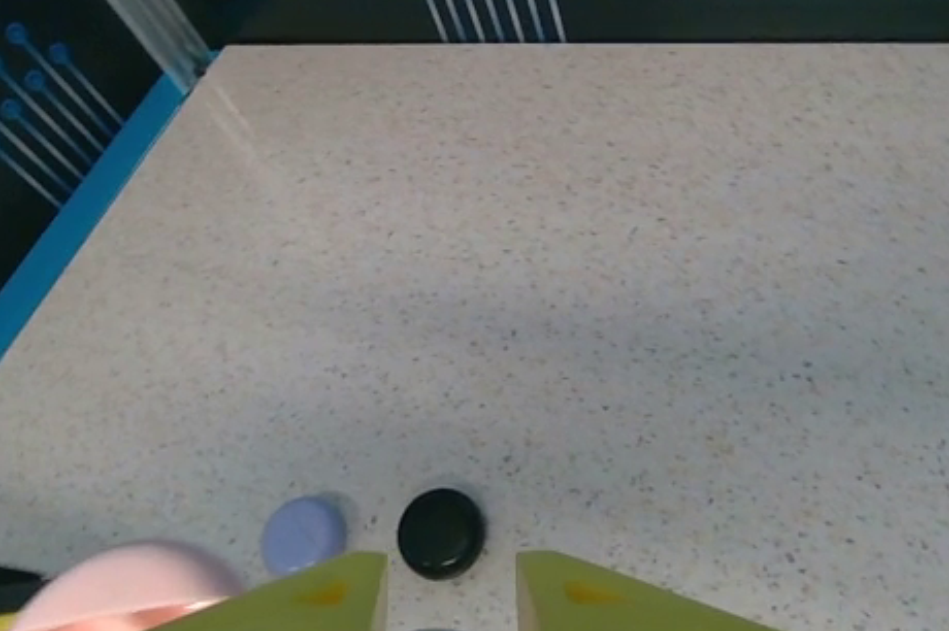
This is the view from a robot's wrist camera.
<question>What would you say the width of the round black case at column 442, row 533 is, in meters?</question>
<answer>0.049</answer>
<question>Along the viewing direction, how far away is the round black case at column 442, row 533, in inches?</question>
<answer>17.0</answer>
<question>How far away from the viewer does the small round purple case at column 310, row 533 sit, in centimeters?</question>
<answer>45.9</answer>
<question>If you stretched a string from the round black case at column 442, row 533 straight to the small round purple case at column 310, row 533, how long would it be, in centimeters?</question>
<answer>8.0</answer>
